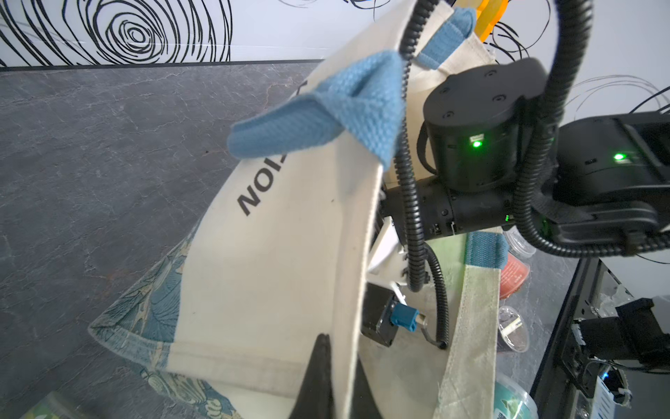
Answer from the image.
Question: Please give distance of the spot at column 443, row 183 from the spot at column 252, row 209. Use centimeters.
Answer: ~14.0cm

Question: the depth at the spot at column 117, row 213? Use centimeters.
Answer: Somewhere near 26.3cm.

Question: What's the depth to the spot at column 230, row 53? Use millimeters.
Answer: The depth is 462mm.

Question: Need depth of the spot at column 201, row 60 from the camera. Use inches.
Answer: The depth is 17.4in.

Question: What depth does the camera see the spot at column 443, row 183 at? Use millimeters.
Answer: Depth: 179mm.

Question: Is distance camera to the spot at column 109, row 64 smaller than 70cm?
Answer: Yes

